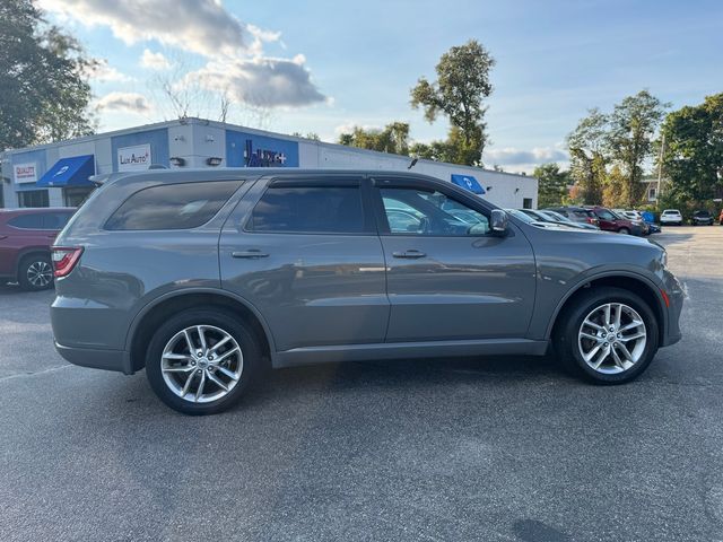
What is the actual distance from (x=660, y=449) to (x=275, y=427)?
8.08ft

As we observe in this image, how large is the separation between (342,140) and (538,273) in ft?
170

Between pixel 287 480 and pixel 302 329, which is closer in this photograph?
pixel 287 480

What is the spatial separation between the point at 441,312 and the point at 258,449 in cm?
164

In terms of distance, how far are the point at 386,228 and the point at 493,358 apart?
75.3 inches

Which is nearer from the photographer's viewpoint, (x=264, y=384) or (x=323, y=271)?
(x=323, y=271)

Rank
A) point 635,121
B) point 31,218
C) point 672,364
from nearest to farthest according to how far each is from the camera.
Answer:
point 672,364 < point 31,218 < point 635,121

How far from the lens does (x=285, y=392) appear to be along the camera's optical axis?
13.1ft

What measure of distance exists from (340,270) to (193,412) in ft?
4.93

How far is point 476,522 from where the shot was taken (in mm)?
2330

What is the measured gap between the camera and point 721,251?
1636 cm

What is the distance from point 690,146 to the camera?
1775 inches

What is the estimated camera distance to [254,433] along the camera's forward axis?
10.8 feet

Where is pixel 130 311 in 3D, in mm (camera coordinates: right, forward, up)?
(-1639, 3430, -284)

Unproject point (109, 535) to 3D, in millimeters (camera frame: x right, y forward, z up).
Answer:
(-1191, 2281, -1250)

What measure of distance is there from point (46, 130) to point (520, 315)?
1820 inches

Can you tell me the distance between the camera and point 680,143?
1802 inches

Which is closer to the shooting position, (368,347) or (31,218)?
(368,347)

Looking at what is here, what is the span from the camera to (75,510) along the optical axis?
247 centimetres

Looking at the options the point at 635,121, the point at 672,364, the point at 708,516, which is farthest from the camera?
the point at 635,121

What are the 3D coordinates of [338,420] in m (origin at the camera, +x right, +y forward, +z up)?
(-0.16, 3.44, -1.06)

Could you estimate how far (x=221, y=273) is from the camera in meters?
3.47

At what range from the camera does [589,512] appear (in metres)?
2.39
